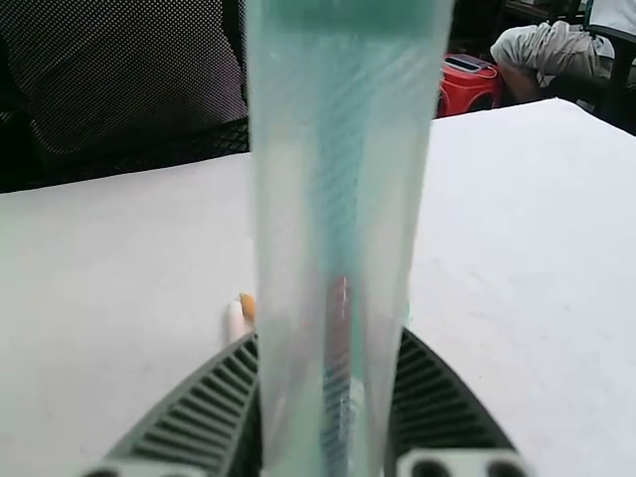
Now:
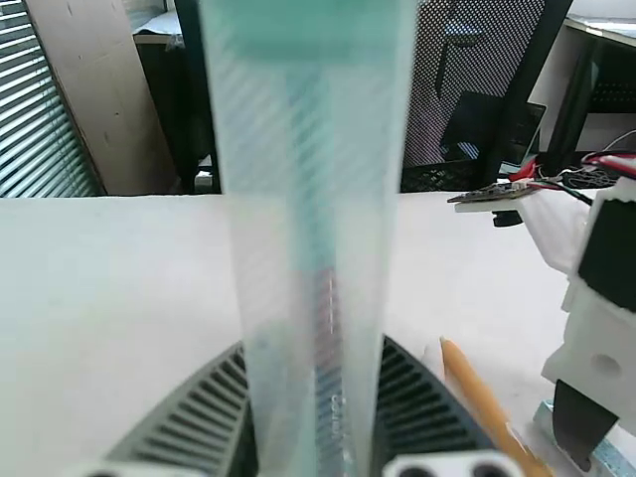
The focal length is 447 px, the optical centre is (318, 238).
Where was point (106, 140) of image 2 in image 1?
out of view
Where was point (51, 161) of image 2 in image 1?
out of view
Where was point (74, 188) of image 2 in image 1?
out of view
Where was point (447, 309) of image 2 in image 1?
[248, 271]
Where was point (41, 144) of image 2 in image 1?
out of view
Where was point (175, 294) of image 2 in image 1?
out of view
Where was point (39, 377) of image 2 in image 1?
out of view
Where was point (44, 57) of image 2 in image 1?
out of view
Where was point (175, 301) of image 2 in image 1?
out of view
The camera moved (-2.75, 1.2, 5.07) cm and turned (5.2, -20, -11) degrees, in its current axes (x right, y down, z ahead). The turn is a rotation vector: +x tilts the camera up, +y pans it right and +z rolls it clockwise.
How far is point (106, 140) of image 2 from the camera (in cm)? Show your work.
Same point in image 1: out of view, so can't triangulate
Estimated depth ≈ 101.6 cm
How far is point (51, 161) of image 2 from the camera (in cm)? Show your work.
Same point in image 1: out of view, so can't triangulate
Estimated depth ≈ 88.3 cm
